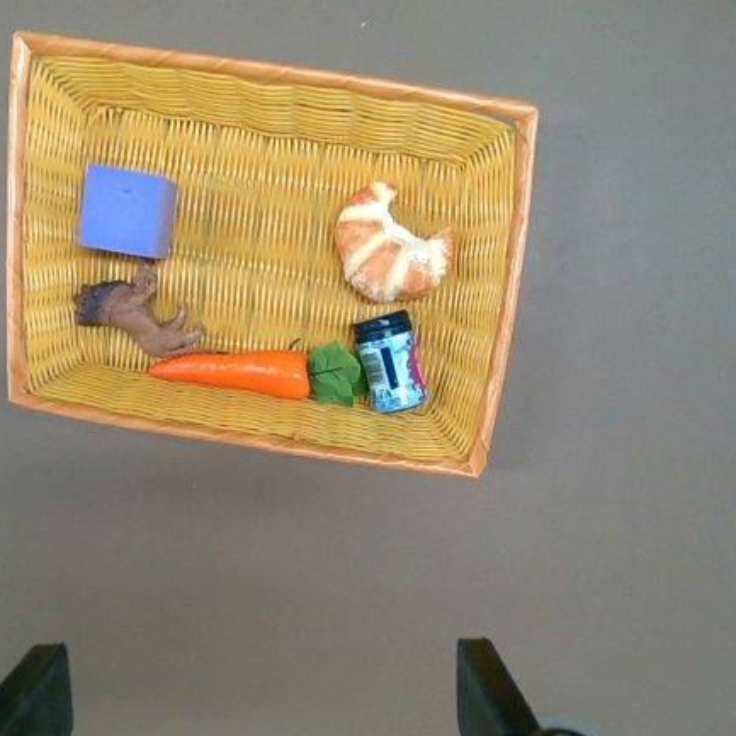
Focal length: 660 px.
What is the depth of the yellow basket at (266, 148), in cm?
50.6
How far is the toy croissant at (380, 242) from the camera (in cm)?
53.2
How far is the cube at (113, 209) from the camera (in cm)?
49.5
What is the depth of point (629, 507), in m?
0.591
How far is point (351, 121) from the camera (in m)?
0.508
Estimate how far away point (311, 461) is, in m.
0.599
